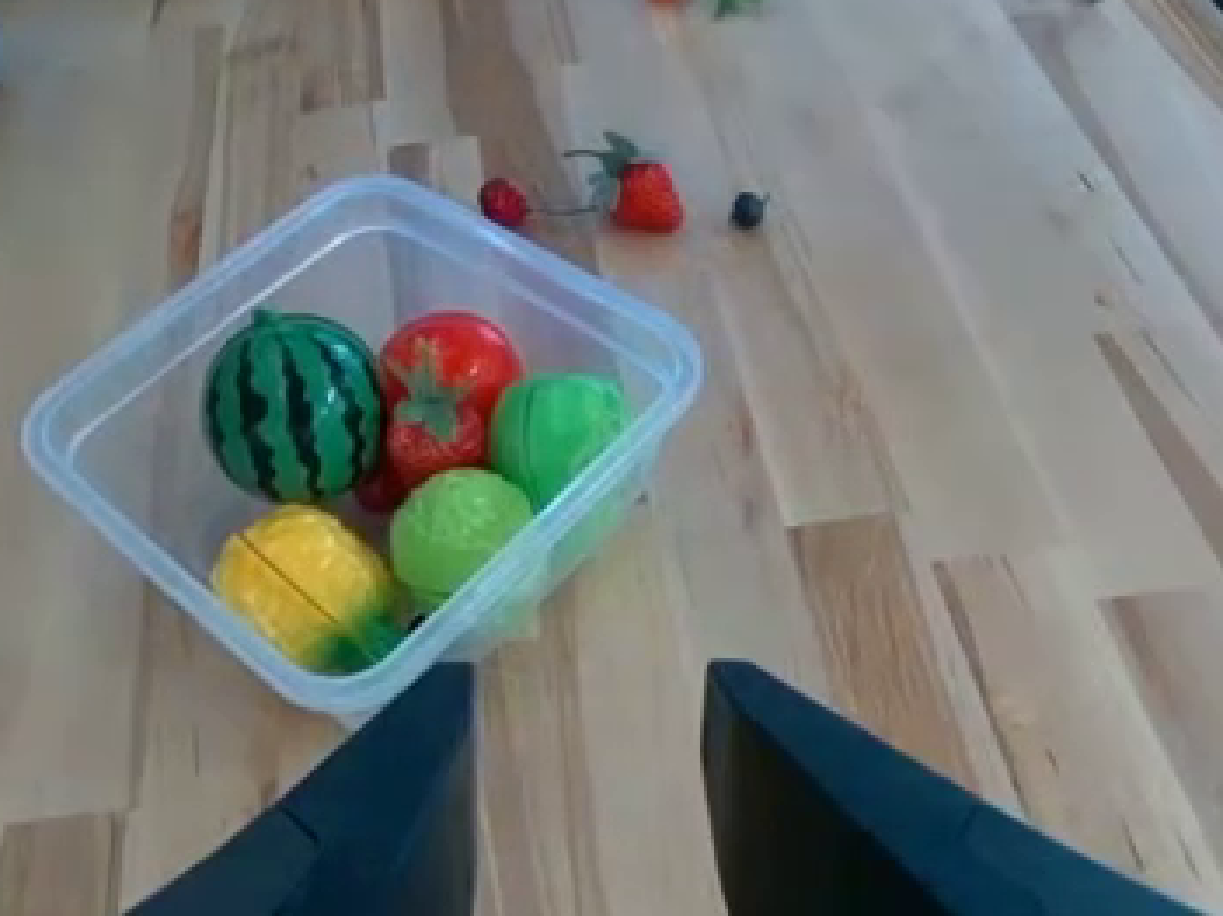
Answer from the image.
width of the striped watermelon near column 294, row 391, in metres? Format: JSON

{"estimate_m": 0.057}

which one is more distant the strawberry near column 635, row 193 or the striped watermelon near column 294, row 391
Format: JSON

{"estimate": "strawberry"}

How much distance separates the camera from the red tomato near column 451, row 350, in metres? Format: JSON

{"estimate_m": 0.388}

